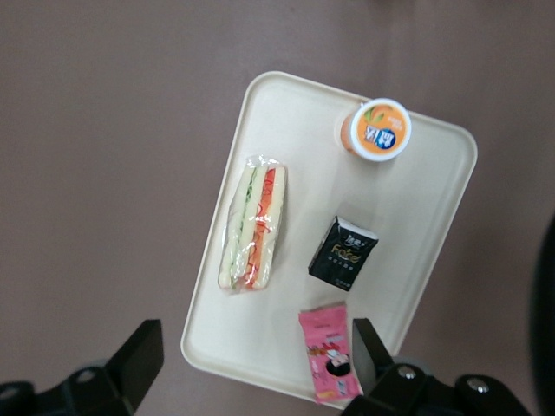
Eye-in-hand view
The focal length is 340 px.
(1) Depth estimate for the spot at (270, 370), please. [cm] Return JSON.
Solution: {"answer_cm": 42.9}
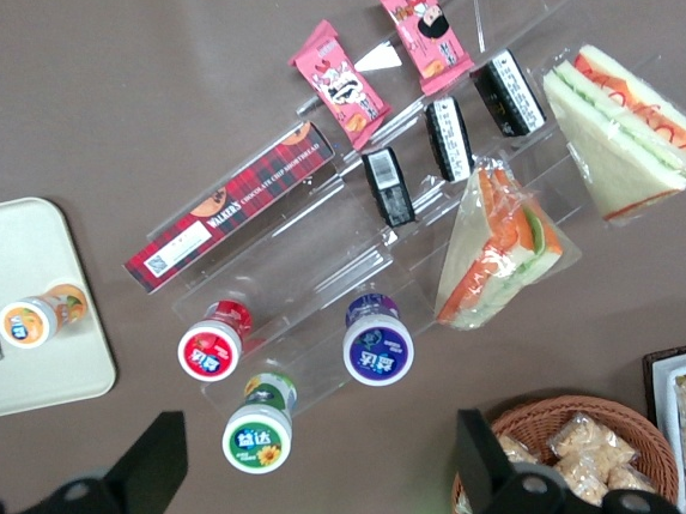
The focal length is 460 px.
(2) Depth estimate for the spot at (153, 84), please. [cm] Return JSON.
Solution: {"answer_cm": 53.4}
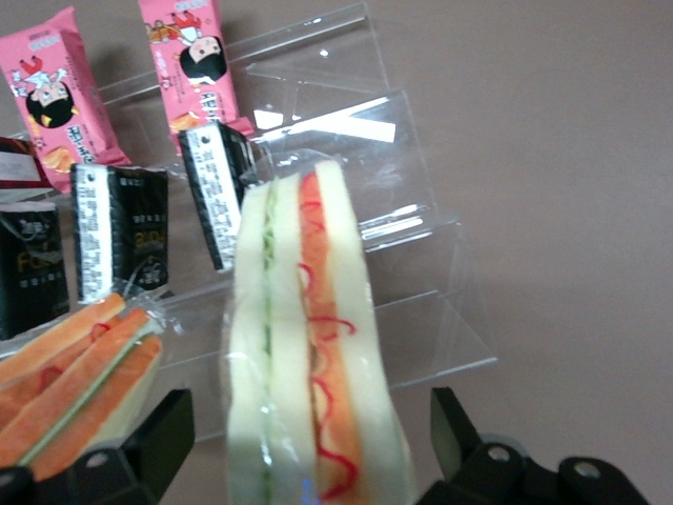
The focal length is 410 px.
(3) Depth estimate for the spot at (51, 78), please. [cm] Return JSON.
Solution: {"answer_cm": 27.4}
